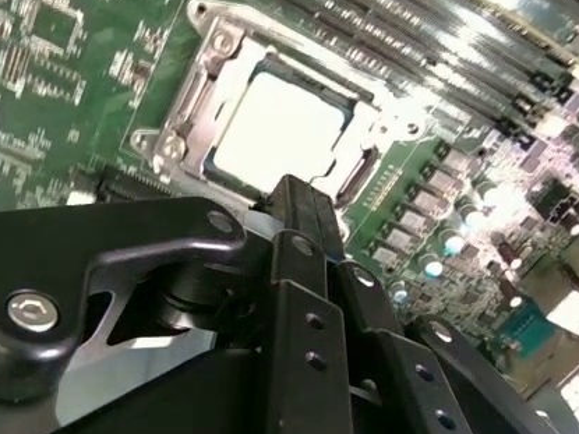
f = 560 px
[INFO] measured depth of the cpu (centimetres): 21.4
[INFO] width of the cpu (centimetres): 4.2
